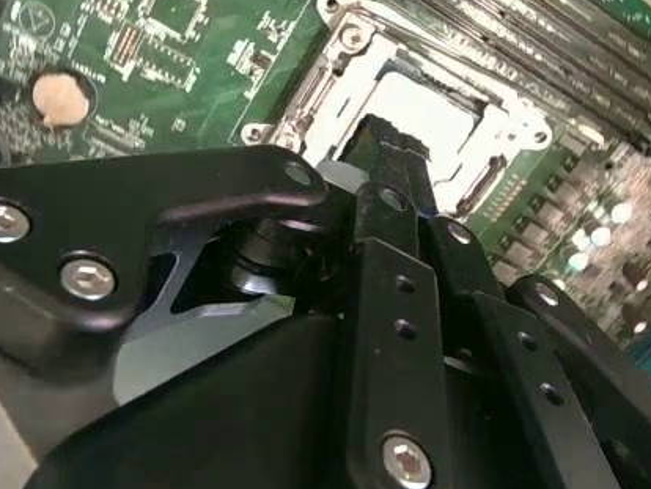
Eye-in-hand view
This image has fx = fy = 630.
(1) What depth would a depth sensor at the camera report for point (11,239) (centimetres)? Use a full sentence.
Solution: Point (11,239) is at a depth of 6.9 cm.
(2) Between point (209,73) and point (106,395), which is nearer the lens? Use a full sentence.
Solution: Of point (106,395) and point (209,73), the lower depth value goes to point (106,395).
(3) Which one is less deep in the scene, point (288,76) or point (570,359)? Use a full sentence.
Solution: Comparing point (288,76) with point (570,359), the nearer to the camera is point (570,359).
